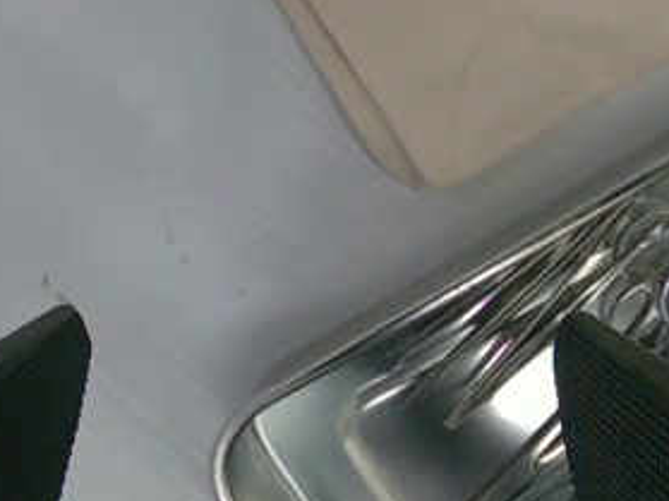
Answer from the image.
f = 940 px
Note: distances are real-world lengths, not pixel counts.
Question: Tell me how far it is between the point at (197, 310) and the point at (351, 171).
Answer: 0.070 m

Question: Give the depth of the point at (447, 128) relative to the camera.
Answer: 0.300 m

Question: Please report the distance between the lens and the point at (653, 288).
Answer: 0.309 m

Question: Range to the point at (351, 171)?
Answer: 0.305 m

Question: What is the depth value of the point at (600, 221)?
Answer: 0.304 m

